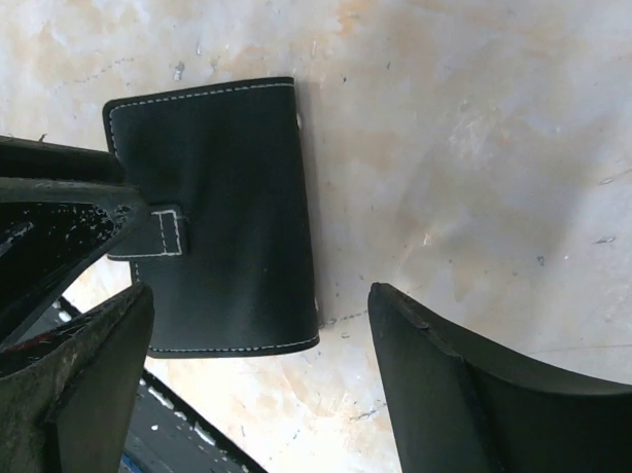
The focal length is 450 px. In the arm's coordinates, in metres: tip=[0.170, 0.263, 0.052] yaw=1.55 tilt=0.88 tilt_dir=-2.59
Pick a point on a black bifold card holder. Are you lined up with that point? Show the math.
Black bifold card holder: pixel (203, 141)
Where the gripper would land if it went straight down: (304, 271)
Error right in the image ≈ -0.033 m
Error up in the image ≈ 0.049 m
Image right, in the arm's axes = (cos(yaw), sin(yaw)) = (cos(1.55), sin(1.55)) = (0.021, 1.000)
Image up, in the arm's axes = (-sin(yaw), cos(yaw)) = (-1.000, 0.021)
Move = error right * image right + error up * image up = -0.033 * (0.021, 1.000) + 0.049 * (-1.000, 0.021) = (-0.050, -0.032) m
Target = tip + move = (0.170, 0.263) + (-0.050, -0.032) = (0.120, 0.231) m
Distance to move = sqrt((-0.050)^2 + (-0.032)^2) = 0.059 m
Lined up (within 0.02 m)? 0.059 >= 0.02, so no
